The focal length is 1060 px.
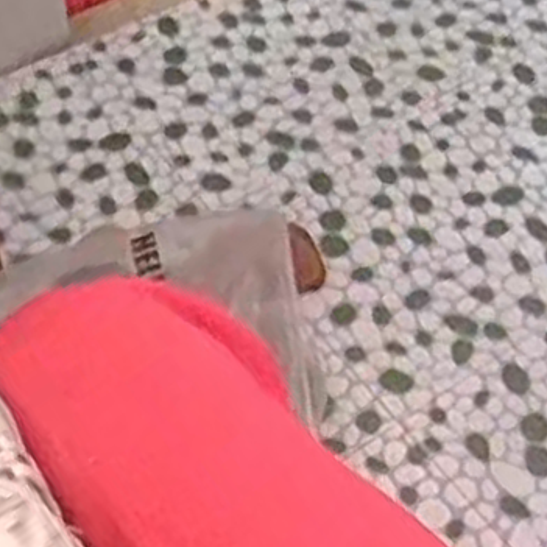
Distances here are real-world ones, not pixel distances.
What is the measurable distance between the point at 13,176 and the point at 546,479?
2.038ft

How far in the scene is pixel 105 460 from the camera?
0.44m

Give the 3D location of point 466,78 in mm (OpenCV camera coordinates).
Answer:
(231, -233, 1262)

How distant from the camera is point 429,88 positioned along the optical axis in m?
1.25

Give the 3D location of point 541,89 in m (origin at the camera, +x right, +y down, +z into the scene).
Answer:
(0.315, -0.216, 1.237)

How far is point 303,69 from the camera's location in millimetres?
1256

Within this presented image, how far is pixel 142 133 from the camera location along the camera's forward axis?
1.18m

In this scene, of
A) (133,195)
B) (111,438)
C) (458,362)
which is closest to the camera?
(111,438)

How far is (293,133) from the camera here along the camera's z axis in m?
1.19

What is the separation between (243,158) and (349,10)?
0.28 metres

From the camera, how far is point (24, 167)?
114.3 centimetres

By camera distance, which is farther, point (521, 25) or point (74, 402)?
point (521, 25)

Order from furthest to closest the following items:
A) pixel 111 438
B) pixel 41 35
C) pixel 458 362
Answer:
pixel 41 35 > pixel 458 362 > pixel 111 438

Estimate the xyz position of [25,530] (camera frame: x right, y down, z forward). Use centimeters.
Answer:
(-7.9, 8.2, 34.6)

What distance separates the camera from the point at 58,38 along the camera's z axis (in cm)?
124.6

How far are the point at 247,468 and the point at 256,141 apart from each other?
766 mm

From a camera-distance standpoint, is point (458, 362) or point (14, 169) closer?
point (458, 362)

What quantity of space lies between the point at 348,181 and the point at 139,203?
22.1 centimetres

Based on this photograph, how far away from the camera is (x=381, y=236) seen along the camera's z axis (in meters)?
1.10

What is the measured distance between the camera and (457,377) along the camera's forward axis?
991 mm

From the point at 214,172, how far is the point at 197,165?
19 millimetres

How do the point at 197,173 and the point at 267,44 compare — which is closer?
the point at 197,173

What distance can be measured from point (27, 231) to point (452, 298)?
431 millimetres
